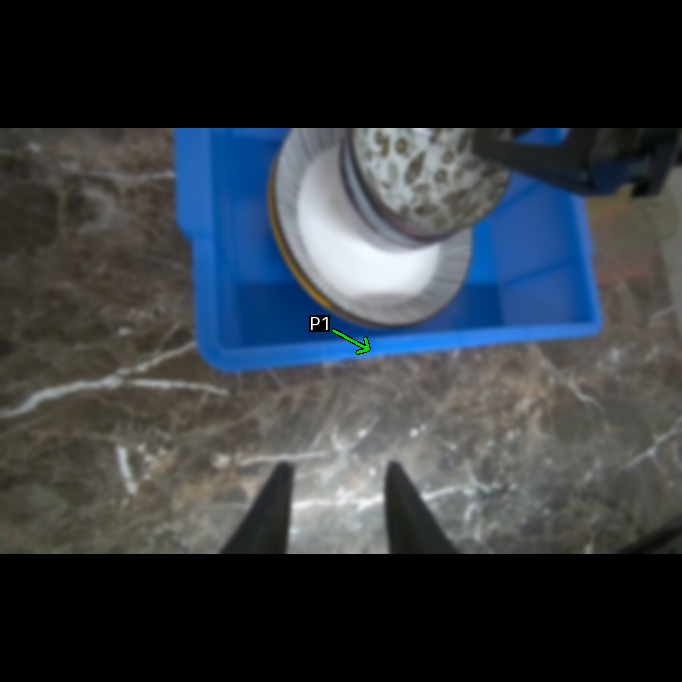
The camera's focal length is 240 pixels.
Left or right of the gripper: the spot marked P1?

right

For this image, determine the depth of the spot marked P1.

16.3 cm

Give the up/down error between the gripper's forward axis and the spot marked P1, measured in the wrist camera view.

up 1.0 cm

